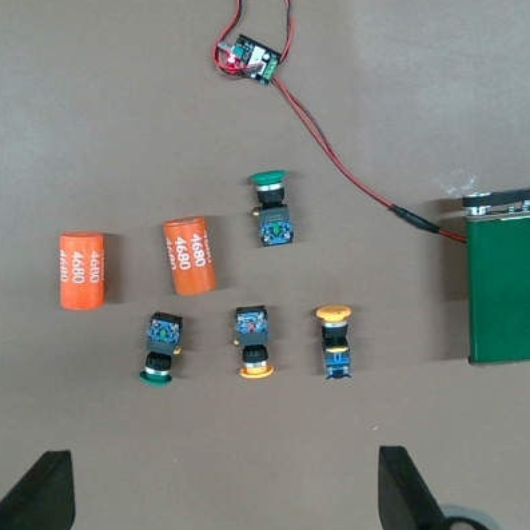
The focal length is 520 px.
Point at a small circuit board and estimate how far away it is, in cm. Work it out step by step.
Pixel: (250, 52)
Opposite edges: (233, 49), (275, 70)
Apparent size = sqrt((275 - 233)**2 + (70 - 49)**2) = 47 px
True size ~ 4.8 cm
Depth = focal length * true size / apparent size = 520 * 4.8 / 47 = 53.1 cm
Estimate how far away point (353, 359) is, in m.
0.613
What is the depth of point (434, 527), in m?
0.111
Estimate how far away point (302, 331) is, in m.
0.608
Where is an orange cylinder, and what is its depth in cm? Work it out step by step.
Pixel: (187, 244)
Opposite edges: (182, 218), (197, 294)
Apparent size = sqrt((197 - 182)**2 + (294 - 218)**2) = 77 px
True size ~ 8.3 cm
Depth = focal length * true size / apparent size = 520 * 8.3 / 77 = 56.1 cm
